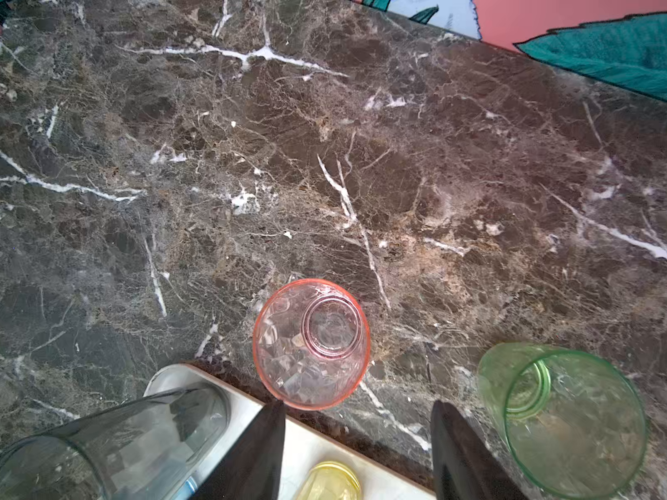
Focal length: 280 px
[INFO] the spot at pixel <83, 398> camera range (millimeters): 325
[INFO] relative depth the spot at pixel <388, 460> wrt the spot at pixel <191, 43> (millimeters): -96
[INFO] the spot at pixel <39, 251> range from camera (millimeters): 357
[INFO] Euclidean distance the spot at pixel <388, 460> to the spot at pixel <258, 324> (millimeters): 181
